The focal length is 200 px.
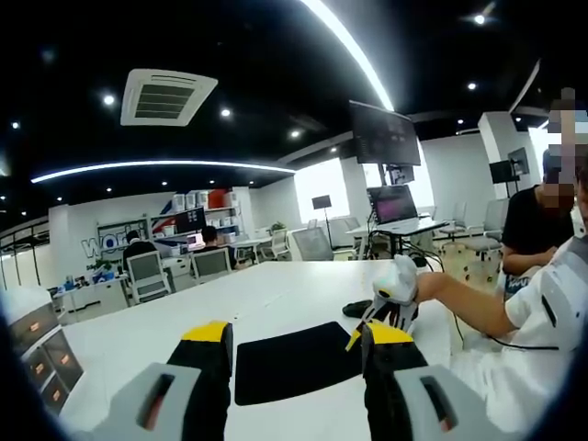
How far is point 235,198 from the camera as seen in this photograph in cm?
574.5

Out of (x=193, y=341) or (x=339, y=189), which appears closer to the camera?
(x=193, y=341)

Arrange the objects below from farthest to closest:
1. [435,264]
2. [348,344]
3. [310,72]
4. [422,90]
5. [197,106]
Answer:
[422,90]
[310,72]
[197,106]
[435,264]
[348,344]

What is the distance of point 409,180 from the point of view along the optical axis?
165.1 centimetres

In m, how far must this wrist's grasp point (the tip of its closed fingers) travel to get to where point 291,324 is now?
0.415

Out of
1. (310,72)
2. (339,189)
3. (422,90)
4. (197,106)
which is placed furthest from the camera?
(339,189)

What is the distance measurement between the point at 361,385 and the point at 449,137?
17.187 feet

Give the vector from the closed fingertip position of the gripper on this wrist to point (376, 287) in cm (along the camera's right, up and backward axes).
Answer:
(13.8, -4.3, -18.3)

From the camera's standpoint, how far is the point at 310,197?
5.838m

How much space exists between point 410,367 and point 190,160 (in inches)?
161.07

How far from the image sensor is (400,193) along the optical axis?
1063 millimetres

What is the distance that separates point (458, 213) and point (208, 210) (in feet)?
20.456

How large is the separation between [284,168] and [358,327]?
5.686 m

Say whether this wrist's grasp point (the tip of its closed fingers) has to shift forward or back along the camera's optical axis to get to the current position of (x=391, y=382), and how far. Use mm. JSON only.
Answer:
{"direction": "back", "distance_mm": 73}

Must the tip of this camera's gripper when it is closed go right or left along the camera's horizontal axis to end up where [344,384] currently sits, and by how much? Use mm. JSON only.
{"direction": "right", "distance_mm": 81}

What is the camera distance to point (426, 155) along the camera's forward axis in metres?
3.577

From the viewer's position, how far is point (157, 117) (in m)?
1.448

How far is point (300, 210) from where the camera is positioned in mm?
6055

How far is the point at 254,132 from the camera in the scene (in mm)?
3458

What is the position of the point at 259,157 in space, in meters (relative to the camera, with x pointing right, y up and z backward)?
(-1.011, 2.000, -4.793)

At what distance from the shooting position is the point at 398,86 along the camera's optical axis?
2.079 m

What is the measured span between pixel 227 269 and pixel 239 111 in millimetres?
2426

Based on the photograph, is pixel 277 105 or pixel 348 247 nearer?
pixel 277 105

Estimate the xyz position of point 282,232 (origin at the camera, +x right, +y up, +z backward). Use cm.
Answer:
(-32.7, 0.5, -416.2)

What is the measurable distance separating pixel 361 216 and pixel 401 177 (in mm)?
3299

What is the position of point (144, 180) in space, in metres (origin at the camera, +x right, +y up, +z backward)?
(-3.962, 1.362, -3.720)

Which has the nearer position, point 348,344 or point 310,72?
point 348,344
